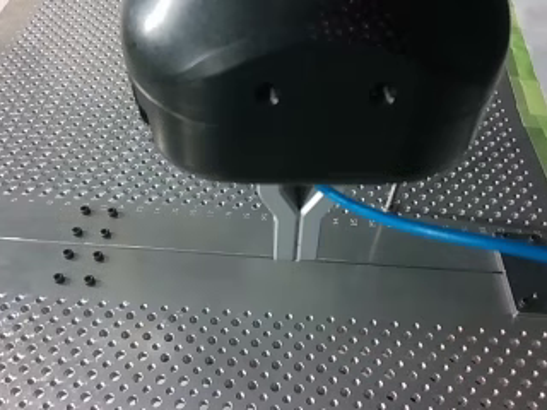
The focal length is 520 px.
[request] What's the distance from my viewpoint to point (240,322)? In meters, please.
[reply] 0.49
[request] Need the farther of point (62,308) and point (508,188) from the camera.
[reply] point (508,188)
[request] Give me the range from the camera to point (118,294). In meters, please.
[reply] 0.50
